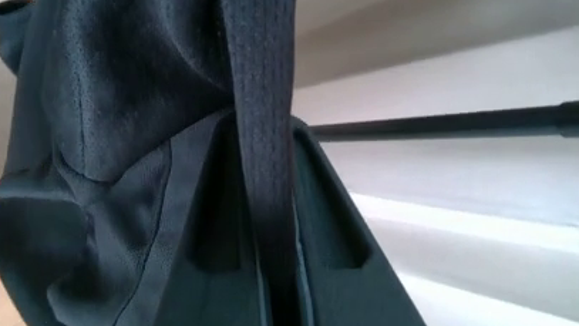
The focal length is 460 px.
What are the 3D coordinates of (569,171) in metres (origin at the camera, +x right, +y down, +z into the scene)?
(0.333, 0.009, 0.598)

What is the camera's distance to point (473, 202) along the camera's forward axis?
2.433 ft

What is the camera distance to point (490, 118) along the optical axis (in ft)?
1.16

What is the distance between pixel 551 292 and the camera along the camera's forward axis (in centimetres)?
68.2

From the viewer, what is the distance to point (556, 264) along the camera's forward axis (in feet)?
2.17

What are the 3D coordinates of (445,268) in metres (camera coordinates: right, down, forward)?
(0.262, 0.179, 0.832)

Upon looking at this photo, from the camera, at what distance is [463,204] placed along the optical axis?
0.76 meters

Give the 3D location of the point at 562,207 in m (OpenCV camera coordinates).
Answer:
(0.336, 0.054, 0.621)

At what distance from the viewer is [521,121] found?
332 mm

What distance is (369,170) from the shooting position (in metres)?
0.90

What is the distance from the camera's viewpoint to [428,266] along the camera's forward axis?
0.87 m

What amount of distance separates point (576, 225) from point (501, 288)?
0.596 feet

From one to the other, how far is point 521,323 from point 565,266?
0.14 metres

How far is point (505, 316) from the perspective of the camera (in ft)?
2.50
